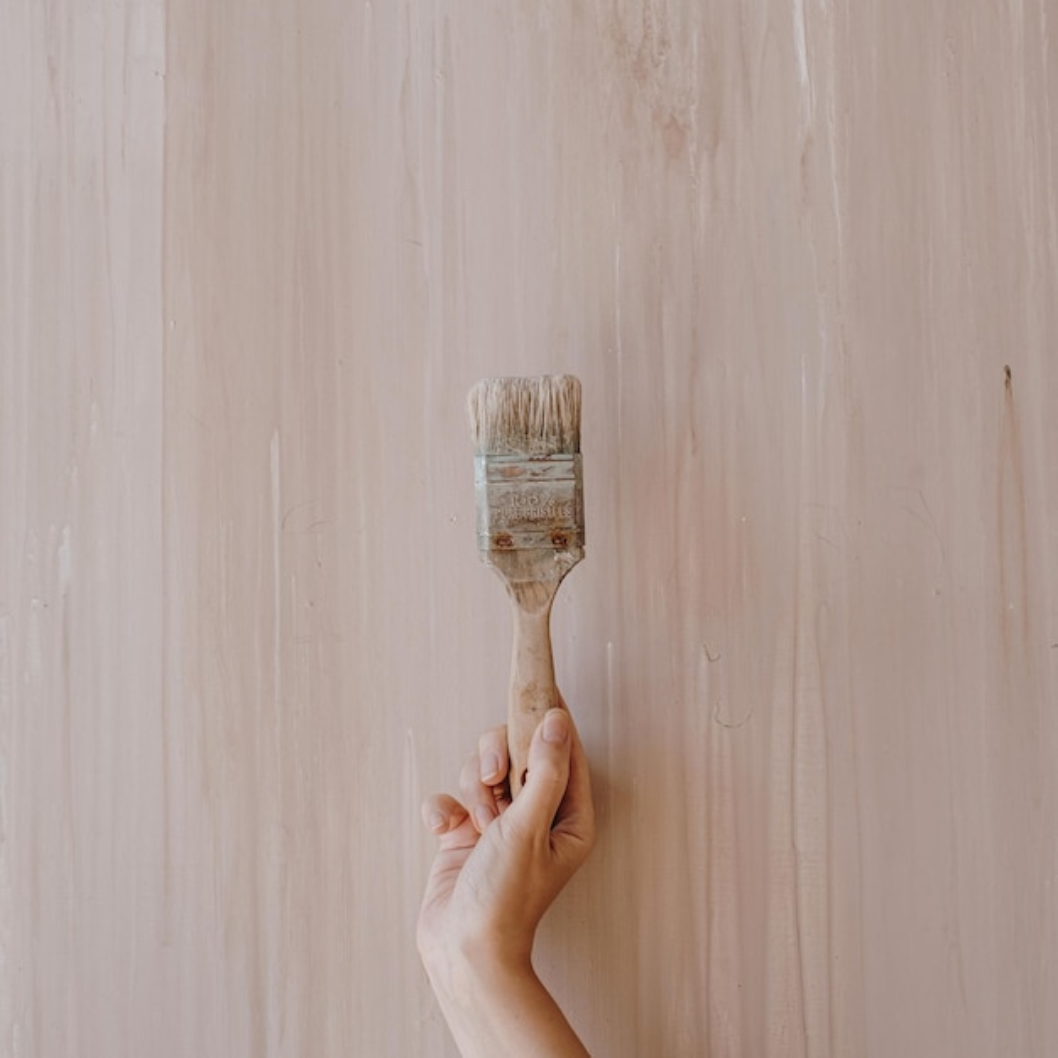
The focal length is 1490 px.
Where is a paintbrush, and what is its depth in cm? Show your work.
Pixel: (529, 524)
Opposite edges: (516, 795), (526, 379)
Apparent span = sqrt((526 - 516)^2 + (795 - 379)^2) = 416 px
Real span: about 18.6 cm
Distance from the camera = focal length * real span / apparent span = 1490 * 18.6 / 416 = 66.6 cm
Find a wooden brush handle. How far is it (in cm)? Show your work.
Pixel: (529, 685)
Opposite edges: (514, 796), (551, 588)
Apparent span = sqrt((551 - 514)^2 + (796 - 588)^2) = 211 px
Real span: about 9.5 cm
Distance from the camera = focal length * real span / apparent span = 1490 * 9.5 / 211 = 67.1 cm
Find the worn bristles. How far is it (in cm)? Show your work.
Pixel: (526, 416)
Opposite edges: (470, 419), (578, 413)
Apparent span = sqrt((578 - 470)^2 + (419 - 413)^2) = 108 px
Real span: about 4.9 cm
Distance from the camera = focal length * real span / apparent span = 1490 * 4.9 / 108 = 67.6 cm
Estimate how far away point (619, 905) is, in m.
0.711
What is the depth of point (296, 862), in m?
0.726
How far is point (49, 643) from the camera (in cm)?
73.8
